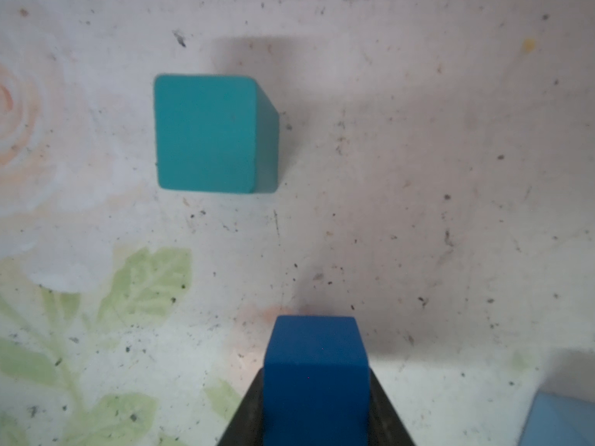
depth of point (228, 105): 0.074 m
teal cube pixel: (211, 132)
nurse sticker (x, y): nurse sticker not found
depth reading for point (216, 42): 0.102 m
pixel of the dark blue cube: (315, 369)
